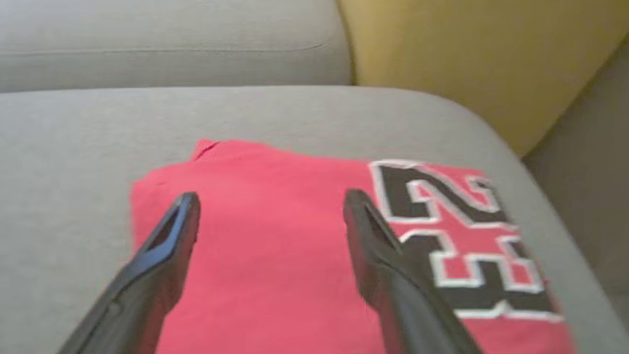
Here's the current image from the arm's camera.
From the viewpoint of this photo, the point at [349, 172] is 20.7 cm away.
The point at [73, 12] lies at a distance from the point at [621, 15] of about 66.0 cm.
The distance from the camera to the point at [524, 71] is 47.2 cm.
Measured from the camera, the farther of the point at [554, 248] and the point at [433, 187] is the point at [554, 248].
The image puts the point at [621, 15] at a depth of 42.5 cm.
